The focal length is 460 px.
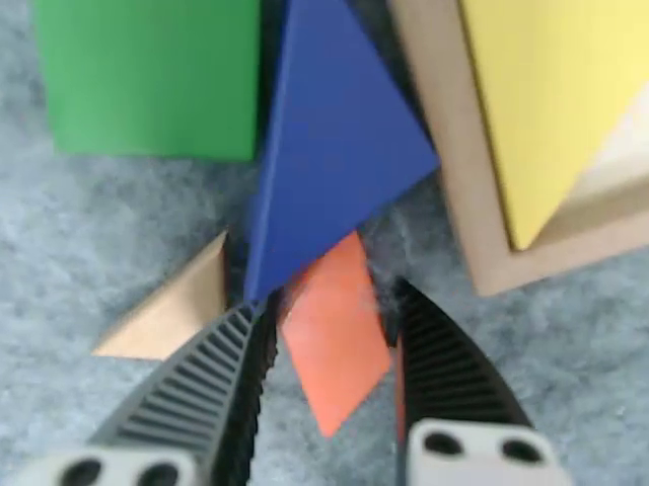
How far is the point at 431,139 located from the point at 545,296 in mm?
61

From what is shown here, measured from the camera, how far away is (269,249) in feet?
0.305

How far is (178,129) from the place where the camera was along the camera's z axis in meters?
0.084

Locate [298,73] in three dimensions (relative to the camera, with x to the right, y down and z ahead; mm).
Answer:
(-4, -30, 80)

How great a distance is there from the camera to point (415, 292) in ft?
0.382

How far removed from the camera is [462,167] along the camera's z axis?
0.095 metres

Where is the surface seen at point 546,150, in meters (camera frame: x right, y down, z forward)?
(0.045, -0.019, 0.093)

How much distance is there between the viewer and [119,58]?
7.7 cm

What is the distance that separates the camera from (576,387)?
14.4 cm

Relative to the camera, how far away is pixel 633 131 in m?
0.100

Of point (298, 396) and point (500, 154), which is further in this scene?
point (298, 396)

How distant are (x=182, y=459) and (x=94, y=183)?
0.062 m

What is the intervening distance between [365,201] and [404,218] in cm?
2.0

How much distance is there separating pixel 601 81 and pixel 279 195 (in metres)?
0.065

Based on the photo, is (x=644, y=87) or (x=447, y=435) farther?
(x=644, y=87)

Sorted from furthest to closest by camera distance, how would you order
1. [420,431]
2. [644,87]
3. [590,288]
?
[590,288], [644,87], [420,431]

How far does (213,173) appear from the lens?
101 millimetres

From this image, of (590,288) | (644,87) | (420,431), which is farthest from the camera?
(590,288)

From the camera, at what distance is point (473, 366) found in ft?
0.308

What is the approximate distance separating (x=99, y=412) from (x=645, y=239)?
0.155 m

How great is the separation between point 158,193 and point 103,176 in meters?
0.012

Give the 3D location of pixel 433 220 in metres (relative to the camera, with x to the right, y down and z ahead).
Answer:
(0.027, -0.006, 0.111)

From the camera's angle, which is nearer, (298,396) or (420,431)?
(420,431)
